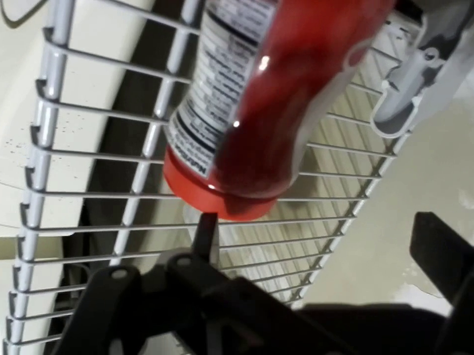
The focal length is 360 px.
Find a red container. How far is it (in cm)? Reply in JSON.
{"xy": [283, 47], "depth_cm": 13.1}
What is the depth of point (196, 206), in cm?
17.2
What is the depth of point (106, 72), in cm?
36.3
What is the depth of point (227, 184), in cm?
16.2
